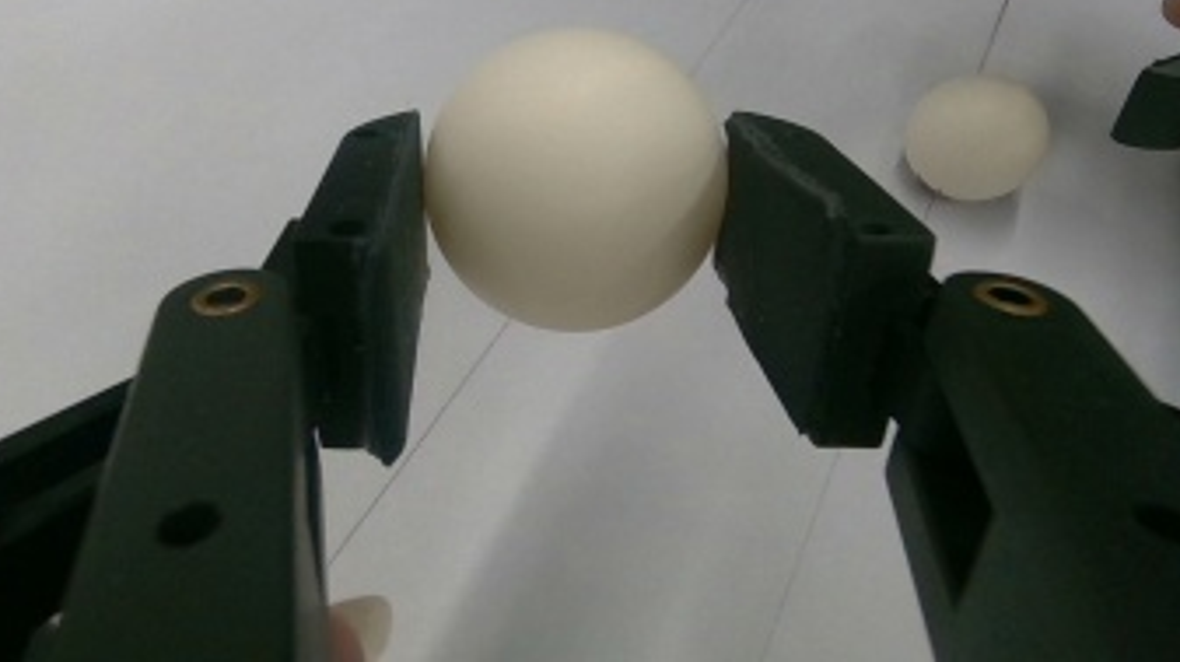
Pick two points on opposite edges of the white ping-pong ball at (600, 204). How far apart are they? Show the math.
Physical span ≈ 3.9 cm
Edge pixels: (473, 77), (681, 285)
Apparent span = √((681 - 473)² + (285 - 77)²) = 294 px
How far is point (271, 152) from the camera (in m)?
0.235
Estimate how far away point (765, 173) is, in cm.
9.4
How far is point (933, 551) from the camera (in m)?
0.070
